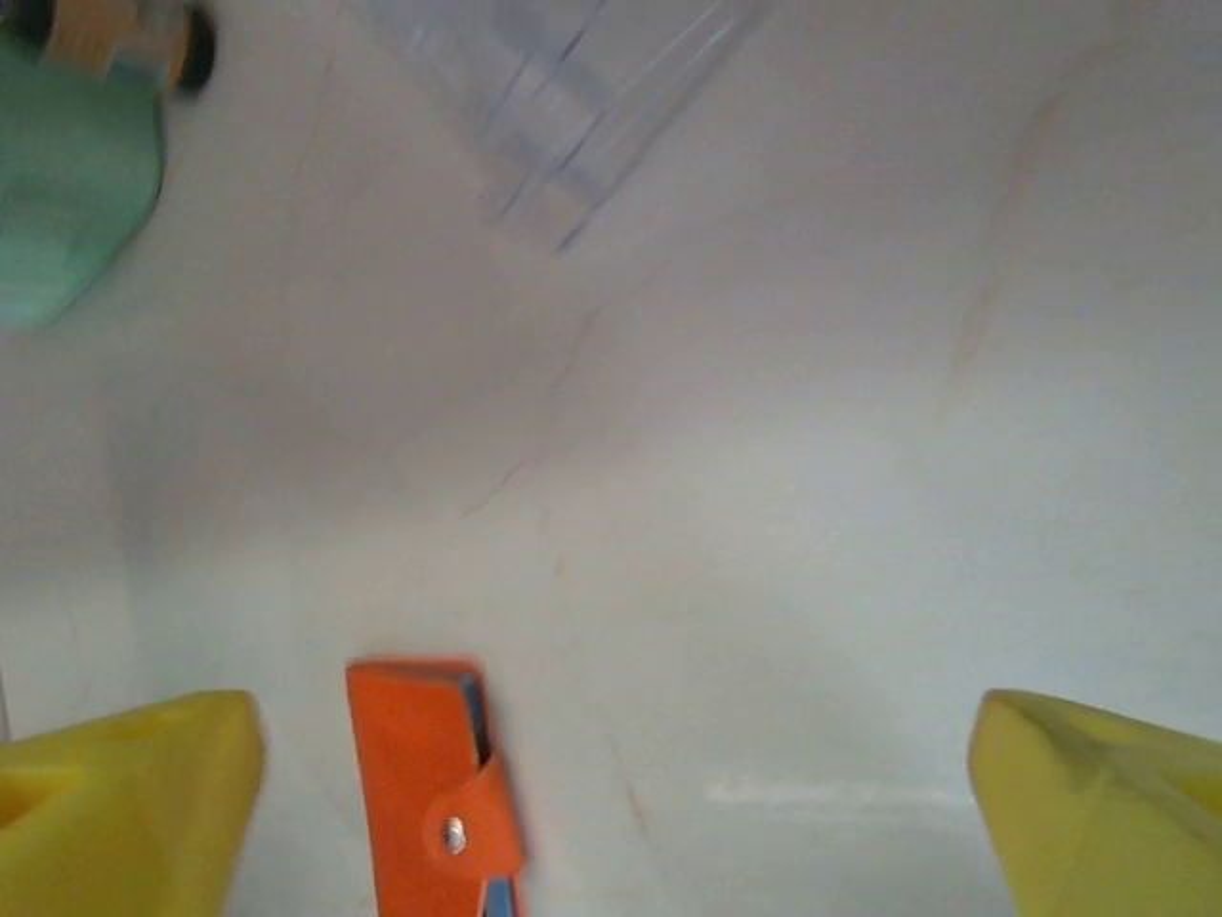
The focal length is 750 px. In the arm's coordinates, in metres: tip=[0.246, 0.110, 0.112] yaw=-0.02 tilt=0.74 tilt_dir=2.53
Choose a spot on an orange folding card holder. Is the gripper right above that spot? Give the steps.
Orange folding card holder: at (440, 807)
Spot straight below the gripper: (878, 576)
Gap right in the image ≈ -0.142 m
Gap up in the image ≈ -0.100 m
Image right, in the arm's axes = (cos(yaw), sin(yaw)) = (cos(-0.02), sin(-0.02)) = (1.000, -0.020)
Image up, in the arm's axes = (-sin(yaw), cos(yaw)) = (0.020, 1.000)
Move = gap right × image right + gap up × image up = -0.142 × (1.000, -0.020) + (-0.100) × (0.020, 1.000) = (-0.144, -0.097) m
New position = tip + move = (0.246, 0.110) + (-0.144, -0.097) = (0.102, 0.013) m
Distance to move = √((-0.144)² + (-0.097)²) = 0.174 m
Lined up (within 0.02 m)? 0.174 ≥ 0.02, so no
